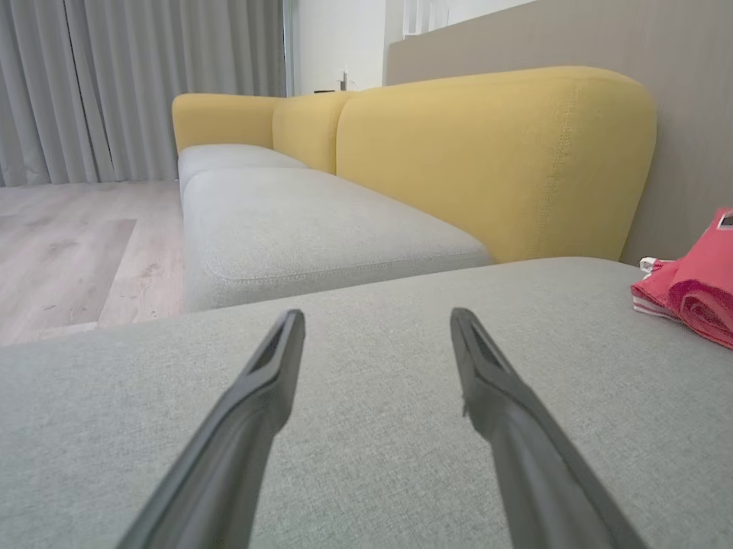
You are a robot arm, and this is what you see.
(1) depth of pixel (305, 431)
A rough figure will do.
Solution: About 8 inches.
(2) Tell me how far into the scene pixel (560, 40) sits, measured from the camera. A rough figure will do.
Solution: About 37 inches.
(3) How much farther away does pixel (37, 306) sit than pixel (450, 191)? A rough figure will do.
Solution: About 7 inches.
